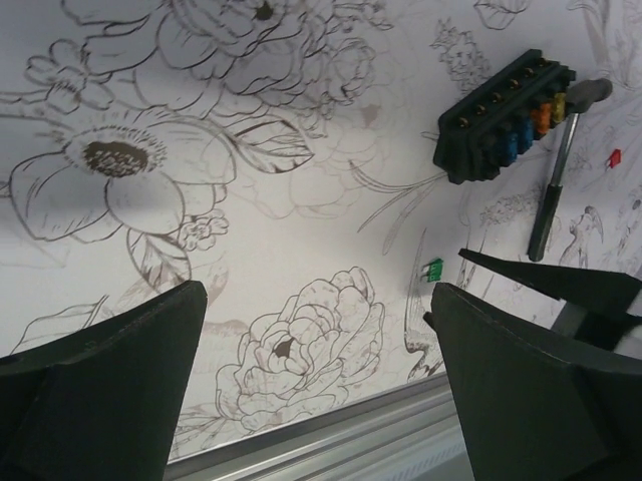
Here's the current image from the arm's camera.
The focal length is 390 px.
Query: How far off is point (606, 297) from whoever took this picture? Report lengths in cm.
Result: It's roughly 19.1 cm from the lens.
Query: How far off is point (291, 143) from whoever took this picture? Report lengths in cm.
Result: It's roughly 19.8 cm from the lens.
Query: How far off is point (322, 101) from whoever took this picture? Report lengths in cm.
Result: It's roughly 19.7 cm from the lens.
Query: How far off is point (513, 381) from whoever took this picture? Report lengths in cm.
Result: It's roughly 8.6 cm from the lens.
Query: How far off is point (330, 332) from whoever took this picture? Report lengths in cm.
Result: It's roughly 27.5 cm from the lens.
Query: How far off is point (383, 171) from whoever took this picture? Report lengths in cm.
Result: It's roughly 24.0 cm from the lens.
